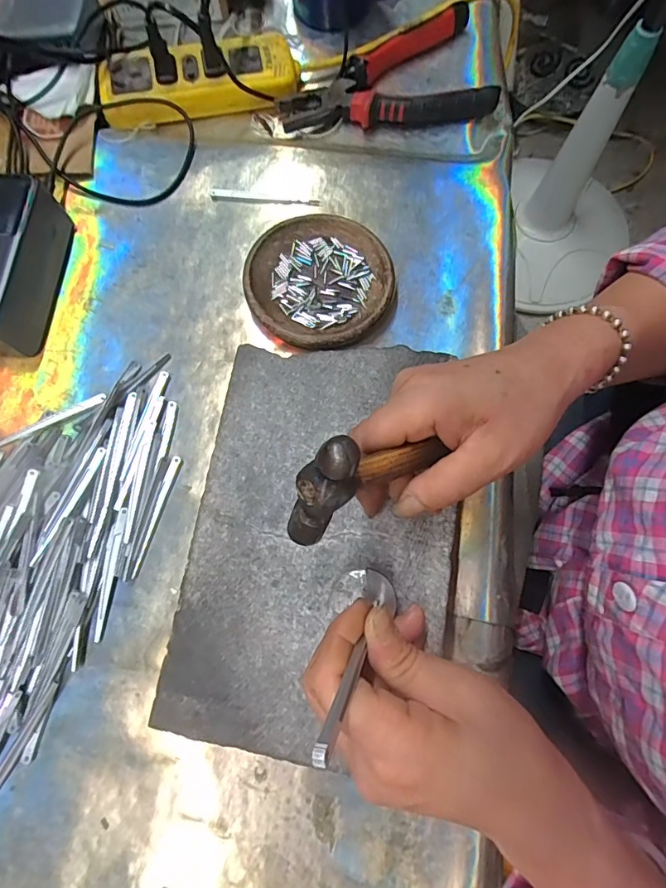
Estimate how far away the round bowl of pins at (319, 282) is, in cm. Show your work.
Edge pixels: (242, 282), (396, 282)
Actual size ~ 12.2 cm
Apparent size = 396 - 242 = 154 px
Focal length ~ 470 px
Distance = focal length * actual size / apparent size = 470 * 12.2 / 154 = 37.2 cm
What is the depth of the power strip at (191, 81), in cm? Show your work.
Edge pixels: (99, 96), (298, 67)
Actual size ~ 18.4 cm
Apparent size = sqrt((298 - 99)**2 + (96 - 67)**2) = 201 px
Distance = focal length * actual size / apparent size = 470 * 18.4 / 201 = 43.0 cm
